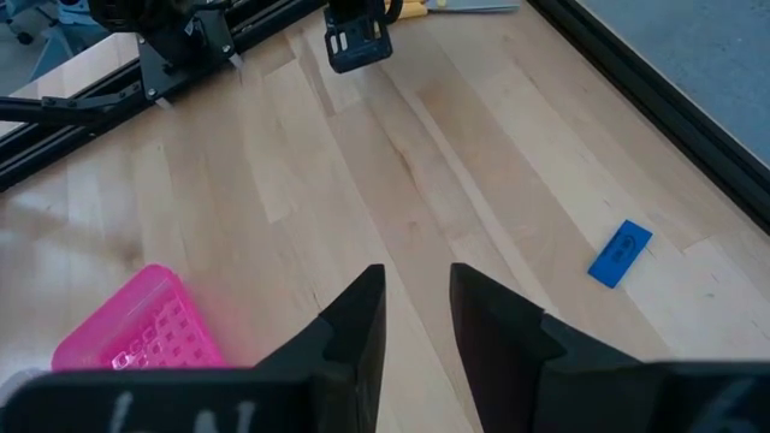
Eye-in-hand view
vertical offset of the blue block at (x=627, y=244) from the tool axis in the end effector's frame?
down: 6.2 centimeters
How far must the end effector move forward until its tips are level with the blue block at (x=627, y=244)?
16.0 centimeters
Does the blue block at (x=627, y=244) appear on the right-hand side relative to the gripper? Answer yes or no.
yes
